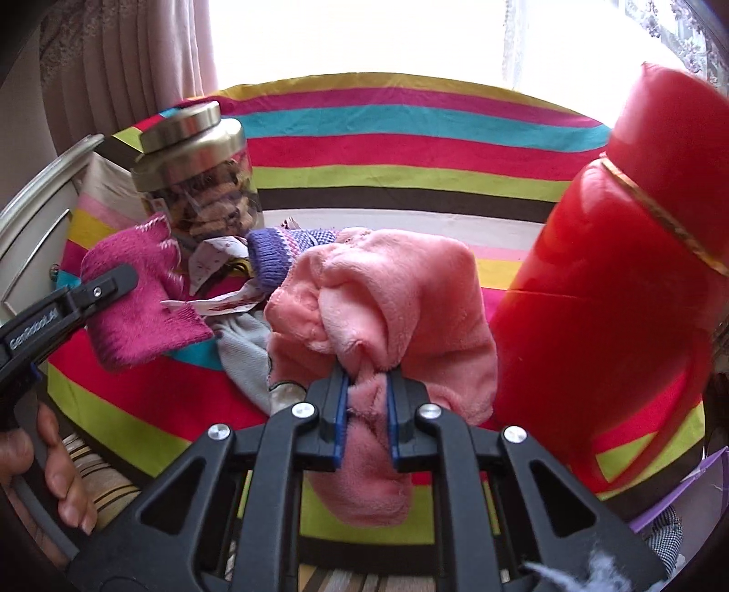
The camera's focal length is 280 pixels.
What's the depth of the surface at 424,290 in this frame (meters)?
0.110
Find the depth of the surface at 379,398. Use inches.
3.6
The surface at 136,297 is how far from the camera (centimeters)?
14.3
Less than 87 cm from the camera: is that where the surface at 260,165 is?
yes
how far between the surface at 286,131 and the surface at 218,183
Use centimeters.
21.8
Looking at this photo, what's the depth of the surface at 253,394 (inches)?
7.0
